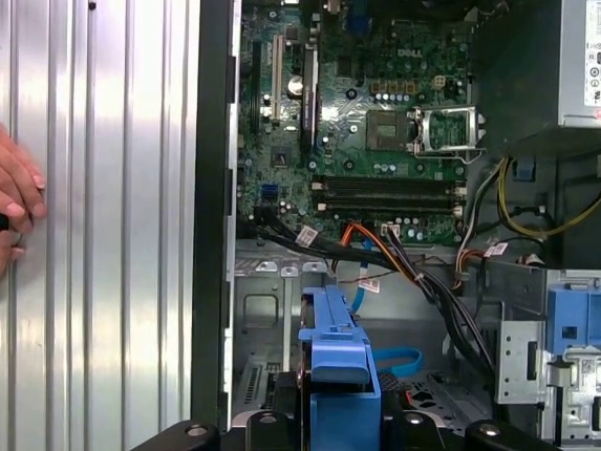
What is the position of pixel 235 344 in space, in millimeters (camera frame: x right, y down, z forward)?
(-70, 129, 450)

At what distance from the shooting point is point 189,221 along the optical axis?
45.0 centimetres

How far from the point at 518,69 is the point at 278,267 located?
0.271 metres

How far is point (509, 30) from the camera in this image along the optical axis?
37.3 centimetres

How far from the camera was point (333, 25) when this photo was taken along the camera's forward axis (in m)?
0.439

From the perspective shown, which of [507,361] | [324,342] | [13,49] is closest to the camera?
[324,342]

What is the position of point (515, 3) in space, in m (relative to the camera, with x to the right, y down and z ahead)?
(0.190, -0.196, 0.363)

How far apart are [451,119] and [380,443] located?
0.394 meters

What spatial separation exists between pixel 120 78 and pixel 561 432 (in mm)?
521

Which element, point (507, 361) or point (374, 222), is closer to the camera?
point (507, 361)

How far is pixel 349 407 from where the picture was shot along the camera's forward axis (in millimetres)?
119

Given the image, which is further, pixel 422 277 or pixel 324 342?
pixel 422 277

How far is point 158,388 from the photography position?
0.448 metres

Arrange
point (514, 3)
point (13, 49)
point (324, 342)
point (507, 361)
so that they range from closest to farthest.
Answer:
point (324, 342), point (507, 361), point (514, 3), point (13, 49)

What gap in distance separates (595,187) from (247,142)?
0.344 meters

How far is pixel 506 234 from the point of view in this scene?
446 mm

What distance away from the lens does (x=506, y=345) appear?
295mm

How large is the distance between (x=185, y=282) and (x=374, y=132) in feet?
0.847

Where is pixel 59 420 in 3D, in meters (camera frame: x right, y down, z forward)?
(-0.261, 0.211, 0.445)

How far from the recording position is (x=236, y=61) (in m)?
0.286

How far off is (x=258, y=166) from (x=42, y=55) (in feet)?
0.860

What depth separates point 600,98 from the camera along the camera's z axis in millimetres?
301

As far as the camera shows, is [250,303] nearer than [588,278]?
No
